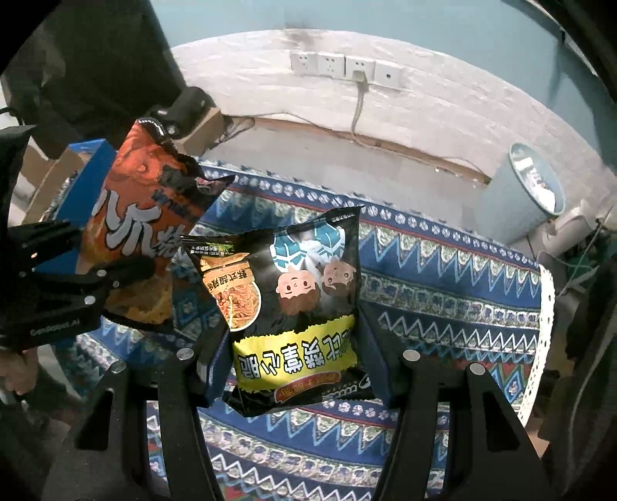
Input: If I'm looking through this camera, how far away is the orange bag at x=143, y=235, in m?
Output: Somewhere near 0.142 metres.
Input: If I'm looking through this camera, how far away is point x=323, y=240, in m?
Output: Somewhere near 0.109 metres.
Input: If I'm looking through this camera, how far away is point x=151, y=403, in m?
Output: Somewhere near 0.193 metres.
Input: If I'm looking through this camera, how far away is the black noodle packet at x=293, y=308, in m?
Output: Somewhere near 0.098 metres.
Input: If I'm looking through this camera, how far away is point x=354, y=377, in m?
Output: Somewhere near 0.102 metres.
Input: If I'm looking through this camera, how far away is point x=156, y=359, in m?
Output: Somewhere near 0.220 metres.
